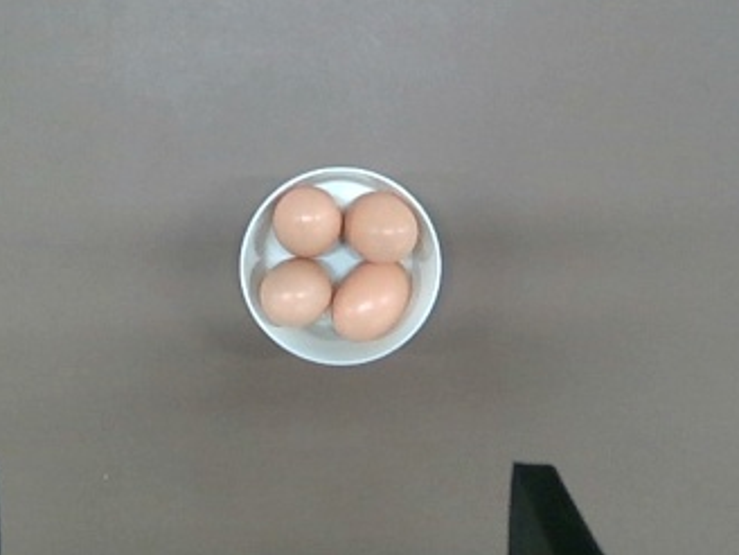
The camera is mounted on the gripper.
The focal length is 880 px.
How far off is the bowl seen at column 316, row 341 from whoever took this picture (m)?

The camera is 0.53 meters from the bowl seen at column 316, row 341.

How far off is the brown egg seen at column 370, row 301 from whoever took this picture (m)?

The camera is 0.52 meters from the brown egg seen at column 370, row 301.

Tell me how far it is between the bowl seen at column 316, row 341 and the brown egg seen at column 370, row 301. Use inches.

Roughly 2 inches in a straight line.

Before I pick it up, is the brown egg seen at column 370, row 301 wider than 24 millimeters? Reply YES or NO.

YES

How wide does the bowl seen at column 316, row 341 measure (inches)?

That'd be about 5 inches.

